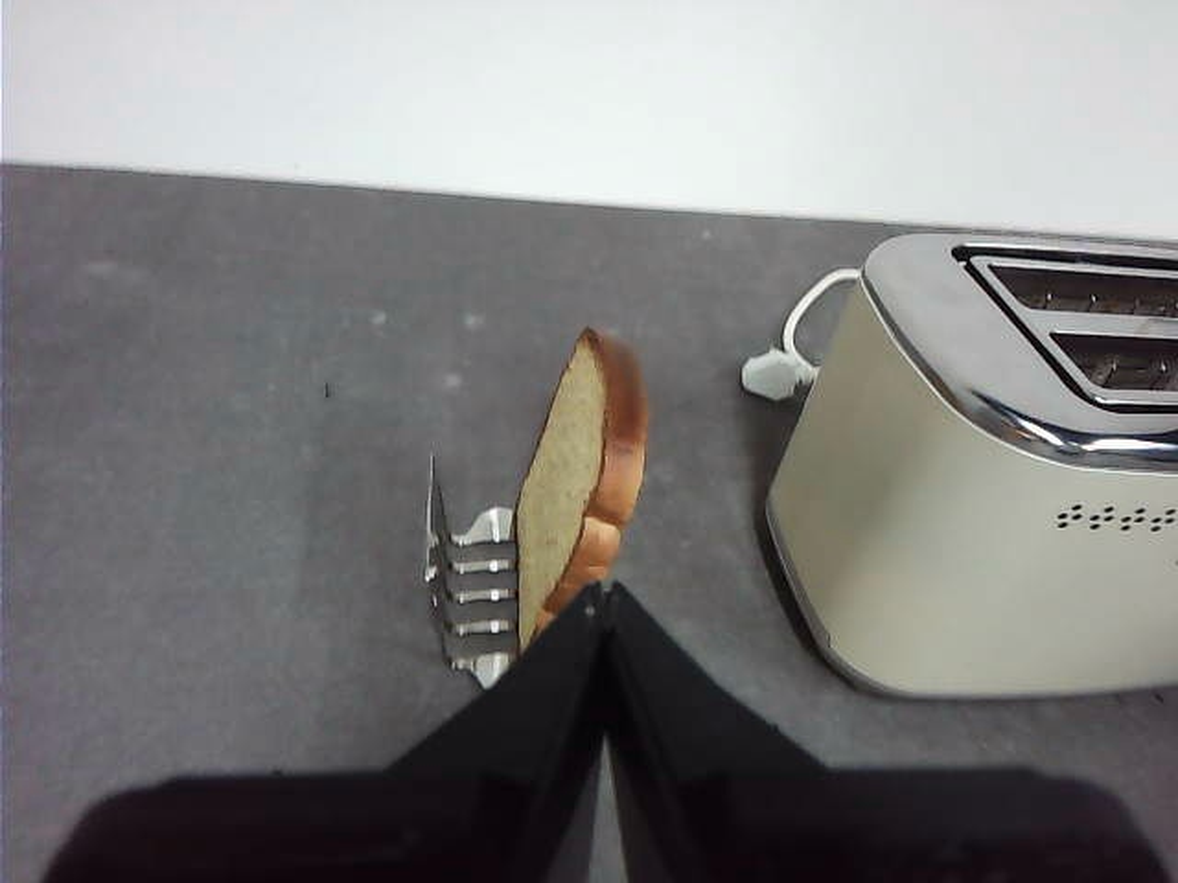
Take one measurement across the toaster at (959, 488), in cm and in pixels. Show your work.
Actual size: about 21.4 cm
Opposite edges: (959, 236), (959, 696)
Size in pixels = 696 - 236 = 460 px
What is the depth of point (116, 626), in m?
0.38
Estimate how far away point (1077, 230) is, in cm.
86.9
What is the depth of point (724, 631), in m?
0.43
